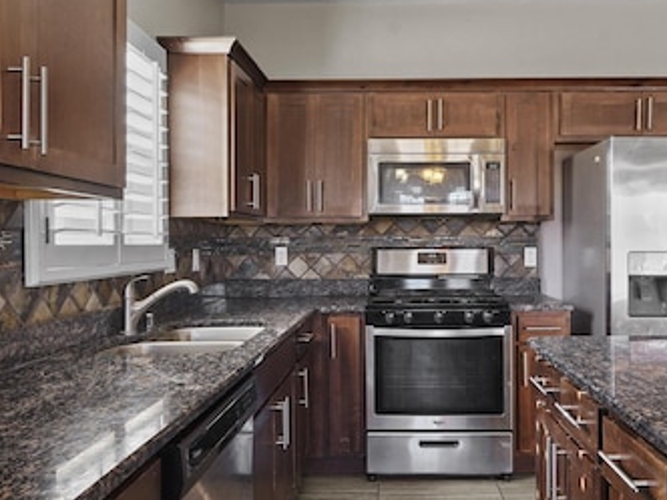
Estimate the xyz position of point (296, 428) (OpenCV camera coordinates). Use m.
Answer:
(-0.16, 0.83, 3.02)

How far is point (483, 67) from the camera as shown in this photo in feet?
13.3

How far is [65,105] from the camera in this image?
1512mm

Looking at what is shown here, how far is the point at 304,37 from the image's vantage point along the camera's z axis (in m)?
4.14

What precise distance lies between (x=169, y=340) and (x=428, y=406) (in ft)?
5.05

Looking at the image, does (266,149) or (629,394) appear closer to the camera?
(629,394)

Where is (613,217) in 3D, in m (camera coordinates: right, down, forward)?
(1.44, -0.16, 3.23)

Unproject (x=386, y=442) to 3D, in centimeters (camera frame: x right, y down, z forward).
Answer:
(30, 105, 352)

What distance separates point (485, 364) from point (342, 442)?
894 millimetres

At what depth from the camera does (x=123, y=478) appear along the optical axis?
107cm

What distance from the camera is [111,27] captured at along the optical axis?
178cm

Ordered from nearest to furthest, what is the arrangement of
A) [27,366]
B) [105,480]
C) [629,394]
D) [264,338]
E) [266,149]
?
1. [105,480]
2. [629,394]
3. [27,366]
4. [264,338]
5. [266,149]

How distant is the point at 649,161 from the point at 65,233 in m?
2.73

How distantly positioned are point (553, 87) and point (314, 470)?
8.62 feet

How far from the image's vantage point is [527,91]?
12.5 feet

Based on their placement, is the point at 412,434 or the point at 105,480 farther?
the point at 412,434

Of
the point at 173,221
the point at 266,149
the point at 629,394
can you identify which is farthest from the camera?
the point at 266,149

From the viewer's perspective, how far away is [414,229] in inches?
164

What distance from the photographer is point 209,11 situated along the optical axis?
3894mm

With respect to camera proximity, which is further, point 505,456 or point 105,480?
point 505,456

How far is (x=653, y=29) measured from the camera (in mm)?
3933

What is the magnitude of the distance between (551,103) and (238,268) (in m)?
2.18

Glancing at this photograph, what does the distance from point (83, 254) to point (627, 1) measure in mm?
3510
